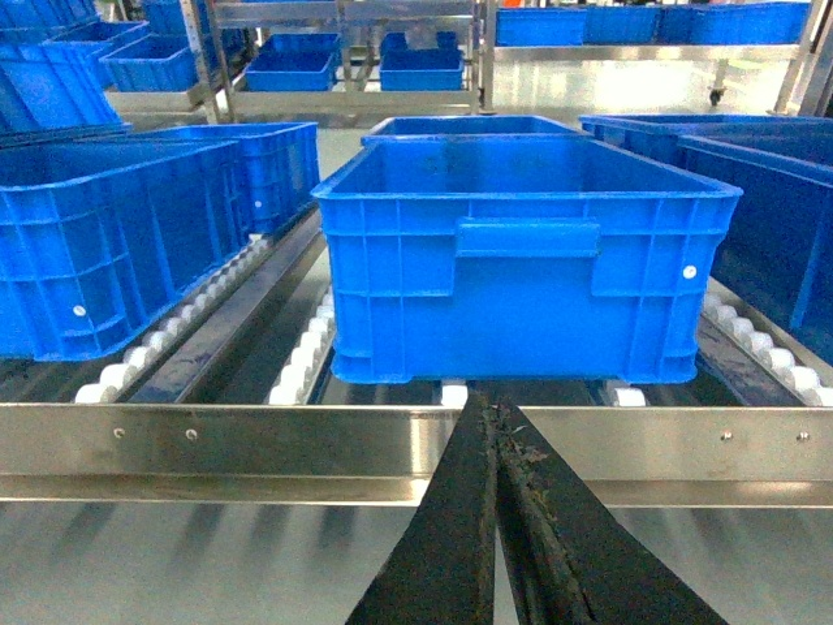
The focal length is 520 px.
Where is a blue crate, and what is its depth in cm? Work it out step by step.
Location: (508, 257)
Endpoints: (331, 259), (711, 259)
Apparent size = 711 − 331 = 380 px
Physical size ≈ 29.5 cm
Distance = focal length × physical size ÷ apparent size = 520 × 29.5 ÷ 380 = 40.4 cm
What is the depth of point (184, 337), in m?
0.58
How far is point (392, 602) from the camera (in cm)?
5.8
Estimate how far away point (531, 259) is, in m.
0.40
